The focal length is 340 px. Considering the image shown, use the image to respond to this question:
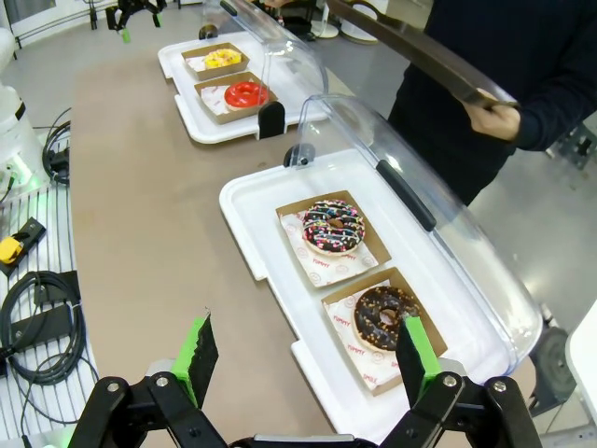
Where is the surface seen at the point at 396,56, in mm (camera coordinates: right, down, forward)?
(977, -1747, 2966)

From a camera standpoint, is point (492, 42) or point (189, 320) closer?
point (189, 320)

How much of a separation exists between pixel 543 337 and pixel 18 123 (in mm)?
1844

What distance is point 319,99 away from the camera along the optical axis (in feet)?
1.43

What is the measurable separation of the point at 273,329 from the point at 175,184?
0.991 feet

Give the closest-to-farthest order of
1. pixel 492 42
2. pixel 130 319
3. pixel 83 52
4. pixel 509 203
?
pixel 130 319 < pixel 492 42 < pixel 509 203 < pixel 83 52

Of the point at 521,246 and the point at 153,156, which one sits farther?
the point at 521,246

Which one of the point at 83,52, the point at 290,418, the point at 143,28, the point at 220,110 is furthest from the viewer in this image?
the point at 143,28

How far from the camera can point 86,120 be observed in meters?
0.63

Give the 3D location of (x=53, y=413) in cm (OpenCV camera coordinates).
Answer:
(-43.5, 32.4, 41.9)

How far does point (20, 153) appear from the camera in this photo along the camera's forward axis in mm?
614

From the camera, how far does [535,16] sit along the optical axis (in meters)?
0.39

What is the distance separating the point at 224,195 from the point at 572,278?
2305 millimetres

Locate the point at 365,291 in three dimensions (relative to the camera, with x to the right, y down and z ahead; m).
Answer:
(0.094, 0.085, 0.467)

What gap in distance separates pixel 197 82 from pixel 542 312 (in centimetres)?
200.3

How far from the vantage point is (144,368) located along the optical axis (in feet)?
1.25

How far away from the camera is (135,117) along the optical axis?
2.120 ft

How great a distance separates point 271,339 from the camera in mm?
430

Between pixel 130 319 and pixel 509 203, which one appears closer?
pixel 130 319

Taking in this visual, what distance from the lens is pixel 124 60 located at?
787 millimetres

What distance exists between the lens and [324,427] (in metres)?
0.37

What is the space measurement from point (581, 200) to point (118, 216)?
10.660 feet

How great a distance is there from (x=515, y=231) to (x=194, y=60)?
2.03m
